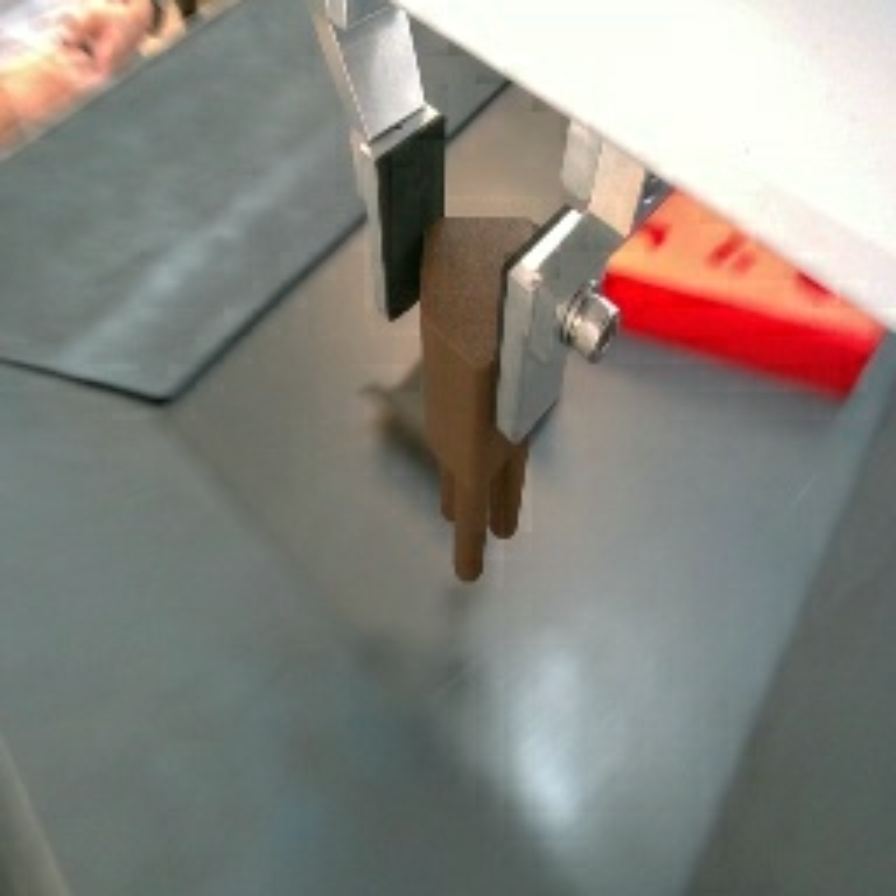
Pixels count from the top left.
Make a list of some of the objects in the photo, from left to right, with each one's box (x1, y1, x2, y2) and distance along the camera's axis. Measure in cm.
1. dark gray mat: [0, 0, 500, 399], 52.6 cm
2. dark gray mat: [0, 368, 570, 896], 28.3 cm
3. red foam block: [606, 192, 886, 396], 44.8 cm
4. dark gray mat: [690, 340, 896, 896], 27.6 cm

